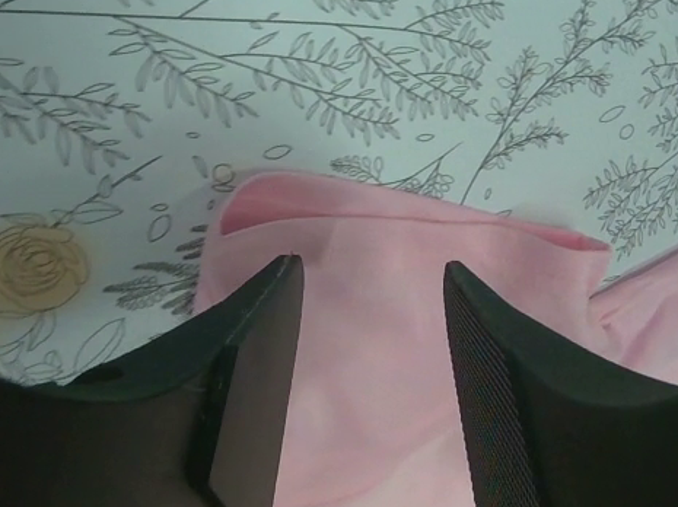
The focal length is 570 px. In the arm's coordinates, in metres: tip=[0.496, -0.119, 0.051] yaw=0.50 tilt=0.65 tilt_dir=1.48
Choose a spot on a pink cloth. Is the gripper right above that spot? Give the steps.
Pink cloth: at (373, 474)
Where the gripper would land: (330, 227)
Gap right in the picture: about 0.018 m
Gap up in the picture: about -0.113 m
Picture right, in the arm's axes = (cos(yaw), sin(yaw)) = (cos(0.50), sin(0.50)) = (0.878, 0.479)
Picture up, in the arm's axes = (-sin(yaw), cos(yaw)) = (-0.479, 0.878)
Move = gap right * picture right + gap up * picture up = 0.018 * (0.878, 0.479) + (-0.113) * (-0.479, 0.878) = (0.070, -0.091) m
Goal = tip + move = (0.496, -0.119) + (0.070, -0.091) = (0.566, -0.210) m
Length of the move = sqrt(0.070^2 + (-0.091)^2) = 0.115 m
Lined up (within 0.02 m)? 0.115 >= 0.02, so no
